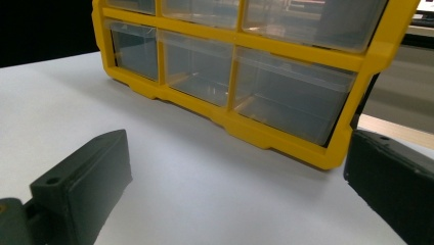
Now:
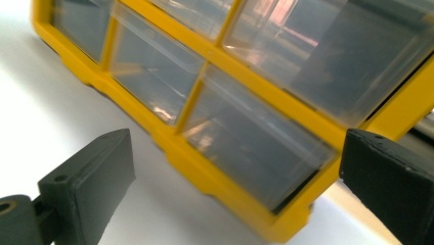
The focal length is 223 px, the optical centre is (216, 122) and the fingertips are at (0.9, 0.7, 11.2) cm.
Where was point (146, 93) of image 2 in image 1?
[198, 90]
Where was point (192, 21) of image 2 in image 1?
[215, 22]
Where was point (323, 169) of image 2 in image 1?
[352, 91]
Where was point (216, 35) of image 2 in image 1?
[235, 24]
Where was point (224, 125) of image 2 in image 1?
[265, 96]
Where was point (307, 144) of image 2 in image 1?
[331, 78]
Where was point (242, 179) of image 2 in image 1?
[291, 128]
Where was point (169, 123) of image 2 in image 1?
[221, 104]
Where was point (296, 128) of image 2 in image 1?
[318, 68]
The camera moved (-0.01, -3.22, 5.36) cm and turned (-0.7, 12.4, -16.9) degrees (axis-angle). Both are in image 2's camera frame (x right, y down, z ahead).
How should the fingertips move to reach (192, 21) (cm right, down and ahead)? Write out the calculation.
Match in image 1: (215, 22)
Lens distortion: small
Without the rotation = (215, 22) rotated by (0.7, -12.4, 16.9) degrees = (197, 15)
Shift in y = 15 - 21 = -6 px, too small to triangulate
Depth ~ 18.5 cm
Right of the camera = (x - centre x) * depth / focal length = (192 - 216) * 18.5 / 223 = -2.0 cm
Down from the camera = (y - centre y) * depth / focal length = (21 - 122) * 18.5 / 223 = -8.4 cm
From the fingertips = (right, down, depth) - fingertips = (-2.0, -8.4, 18.5) - (0.9, 0.7, 11.2) = (-2.9, -9.1, 7.3) cm
If I closed now, would that point be between the fingertips? no
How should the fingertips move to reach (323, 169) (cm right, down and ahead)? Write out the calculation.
Match in image 1: (352, 91)
Lens distortion: small
Without the rotation = (352, 91) rotated by (0.7, -12.4, 16.9) degrees = (296, 122)
Shift in y = 122 - 169 = -47 px
Pixels from centre = 122 - 122 = 0 px
Depth = (focal length * move down - pixels from centre * move ahead) / shift = (223 * (-3.22) - 0 * 5.36) / (-47) = (-718.06 - 0) / (-47) = -718.06 / (-47) = 15.3 cm
Right of the camera = (x - centre x) * depth / focal length = (323 - 216) * 15.3 / 223 = 7.3 cm
Down from the camera = (y - centre y) * depth / focal length = (169 - 122) * 15.3 / 223 = 3.2 cm
From the fingertips = (right, down, depth) - fingertips = (7.3, 3.2, 15.3) - (0.9, 0.7, 11.2) = (6.4, 2.5, 4.1) cm
If I closed now, would that point be between the fingertips? no
